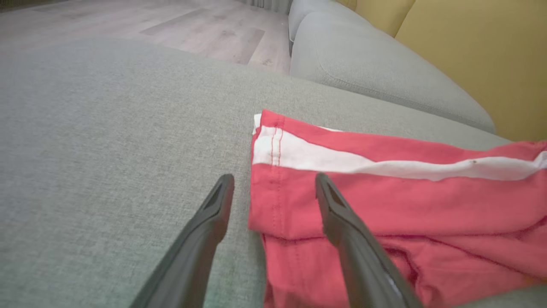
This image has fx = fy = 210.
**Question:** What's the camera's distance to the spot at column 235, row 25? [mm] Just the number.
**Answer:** 1871

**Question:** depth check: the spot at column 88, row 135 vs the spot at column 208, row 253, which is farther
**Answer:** spot at column 88, row 135

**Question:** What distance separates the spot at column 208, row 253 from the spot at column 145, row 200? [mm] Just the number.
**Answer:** 73

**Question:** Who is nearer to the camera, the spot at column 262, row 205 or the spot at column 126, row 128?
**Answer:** spot at column 262, row 205

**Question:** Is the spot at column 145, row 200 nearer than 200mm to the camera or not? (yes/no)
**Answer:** yes

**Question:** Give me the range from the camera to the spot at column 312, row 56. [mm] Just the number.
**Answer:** 631

